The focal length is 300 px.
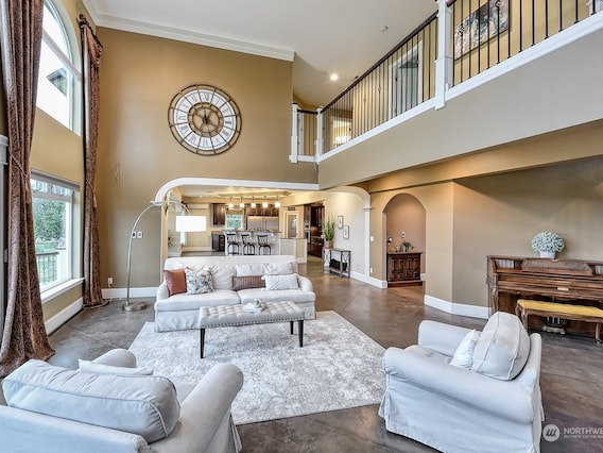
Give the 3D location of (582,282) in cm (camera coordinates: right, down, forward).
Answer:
(373, 74, 417)

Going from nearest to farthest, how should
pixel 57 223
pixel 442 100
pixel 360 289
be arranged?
1. pixel 442 100
2. pixel 57 223
3. pixel 360 289

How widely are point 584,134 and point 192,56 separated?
647cm

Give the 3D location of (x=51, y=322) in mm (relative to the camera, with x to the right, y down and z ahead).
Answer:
(-3467, 1330, 3932)

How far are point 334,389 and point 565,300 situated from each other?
3.98 m

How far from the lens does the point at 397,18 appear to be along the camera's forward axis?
5.62 metres

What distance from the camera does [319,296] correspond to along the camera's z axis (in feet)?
21.2

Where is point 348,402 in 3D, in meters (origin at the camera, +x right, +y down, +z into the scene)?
(0.40, 1.53, 2.62)

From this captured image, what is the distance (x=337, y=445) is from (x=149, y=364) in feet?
7.25

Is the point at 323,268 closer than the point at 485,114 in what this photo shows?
No

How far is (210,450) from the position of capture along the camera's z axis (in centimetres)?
154

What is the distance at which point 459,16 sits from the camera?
5.46 metres

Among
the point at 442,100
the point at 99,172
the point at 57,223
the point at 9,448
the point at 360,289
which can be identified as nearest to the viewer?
the point at 9,448

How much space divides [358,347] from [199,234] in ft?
38.4

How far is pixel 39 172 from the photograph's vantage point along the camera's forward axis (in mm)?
3666

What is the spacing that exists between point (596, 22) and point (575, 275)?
11.2 feet

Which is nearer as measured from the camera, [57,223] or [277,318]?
[277,318]

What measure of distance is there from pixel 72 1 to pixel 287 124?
4.16m

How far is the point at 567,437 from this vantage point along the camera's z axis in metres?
2.30

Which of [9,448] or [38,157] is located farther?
[38,157]

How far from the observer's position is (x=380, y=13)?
5.47m

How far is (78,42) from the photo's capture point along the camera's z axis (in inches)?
188

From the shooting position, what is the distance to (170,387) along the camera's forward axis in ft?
4.20
